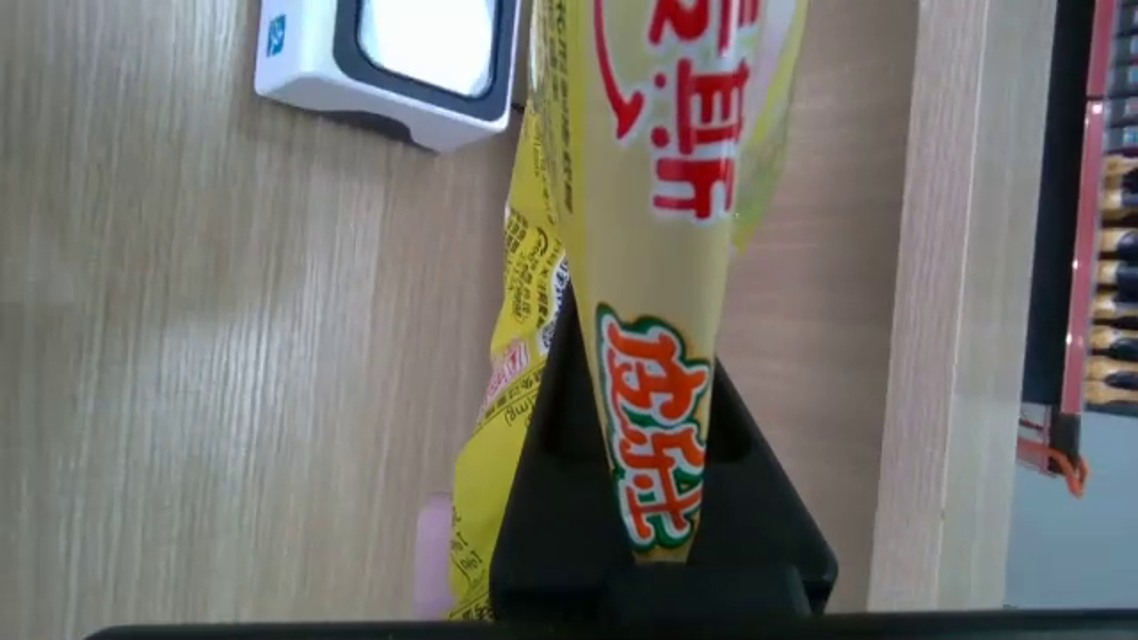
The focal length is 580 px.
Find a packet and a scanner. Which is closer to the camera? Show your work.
Packet: at (642, 232), depth: about 5.0 cm
Scanner: at (395, 64), depth: about 26.9 cm
Depths: 5.0 < 26.9
Closer: packet
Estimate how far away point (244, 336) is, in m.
0.28
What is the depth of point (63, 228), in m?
0.23
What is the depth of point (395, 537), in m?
0.35
